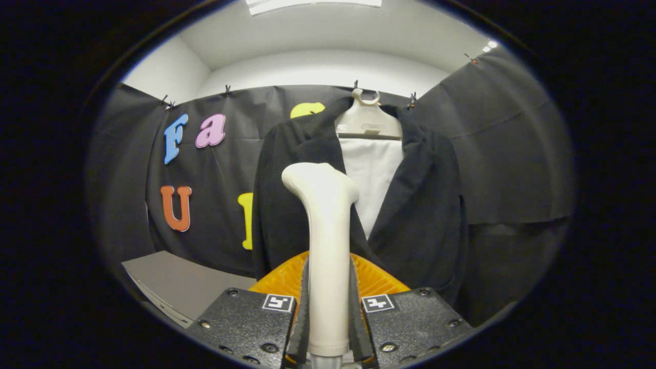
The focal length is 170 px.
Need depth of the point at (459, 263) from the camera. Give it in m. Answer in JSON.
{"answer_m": 0.237}
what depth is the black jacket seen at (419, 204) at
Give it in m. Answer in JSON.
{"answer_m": 0.245}
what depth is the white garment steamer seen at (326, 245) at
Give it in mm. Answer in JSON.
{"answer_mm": 113}
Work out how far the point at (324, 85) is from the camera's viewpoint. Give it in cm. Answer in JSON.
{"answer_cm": 75.9}
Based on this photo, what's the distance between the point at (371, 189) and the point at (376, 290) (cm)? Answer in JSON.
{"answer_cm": 20.1}
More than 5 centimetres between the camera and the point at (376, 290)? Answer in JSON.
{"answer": true}
